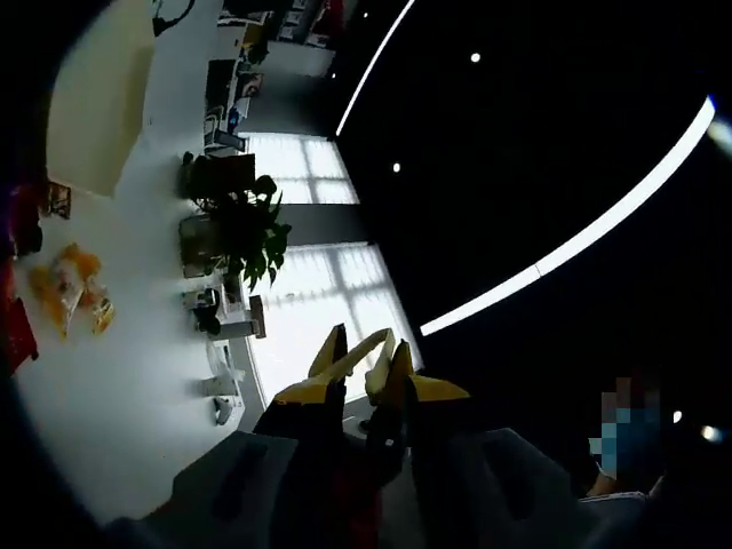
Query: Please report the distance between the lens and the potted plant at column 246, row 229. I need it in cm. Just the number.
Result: 64.9
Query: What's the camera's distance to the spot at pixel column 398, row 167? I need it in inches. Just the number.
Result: 97.2
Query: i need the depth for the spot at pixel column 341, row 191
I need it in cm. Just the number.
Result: 329.5
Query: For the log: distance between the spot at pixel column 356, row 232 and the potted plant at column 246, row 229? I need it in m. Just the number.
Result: 2.380
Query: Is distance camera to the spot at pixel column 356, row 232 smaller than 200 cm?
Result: no
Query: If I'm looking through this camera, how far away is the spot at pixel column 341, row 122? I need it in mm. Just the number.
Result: 3234
